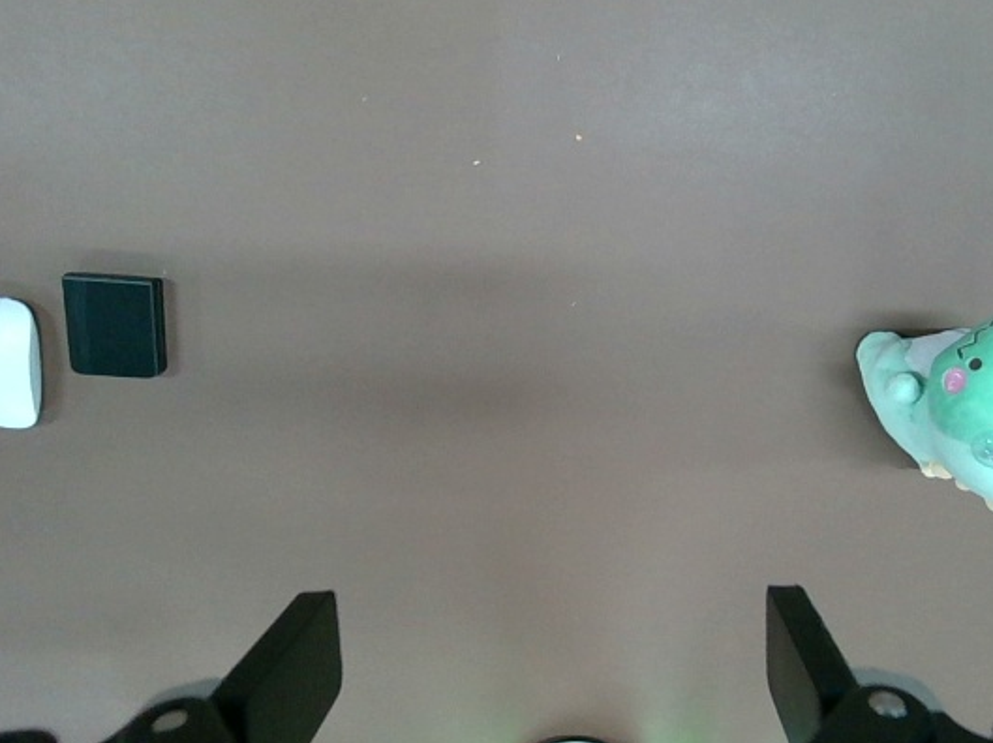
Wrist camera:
**Would a person facing the camera see the toy to the left of the phone?
Options: no | yes**
yes

**If this photo were flipped left-to-right, would the mouse be to the left or right of the toy?
Options: left | right**
right

